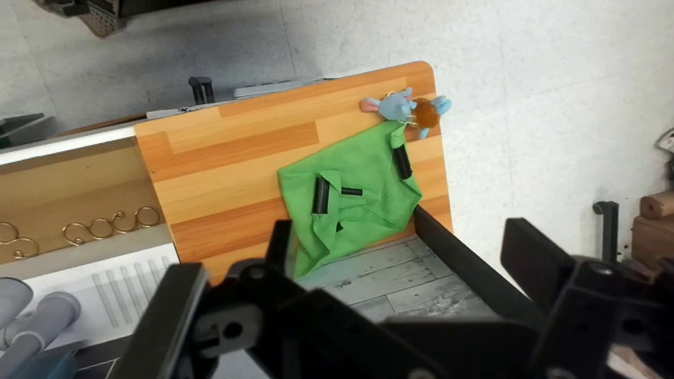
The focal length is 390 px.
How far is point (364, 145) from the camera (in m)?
0.53
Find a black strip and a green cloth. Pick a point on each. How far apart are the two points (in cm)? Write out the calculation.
Black strip: at (401, 159), depth ~ 53.6 cm
Green cloth: at (354, 163), depth ~ 53.4 cm
Offset across the image ~ 6.5 cm
Depth offset = 53.6 - 53.4 = 0.2 cm
Straight-line distance = sqrt(offset across the image**2 + depth offset**2) = sqrt(6.5**2 + 0.2**2) = 6.5 cm
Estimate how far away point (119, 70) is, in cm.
95.5
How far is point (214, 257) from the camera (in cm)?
53.6
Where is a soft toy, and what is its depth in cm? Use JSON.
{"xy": [419, 112], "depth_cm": 51.3}
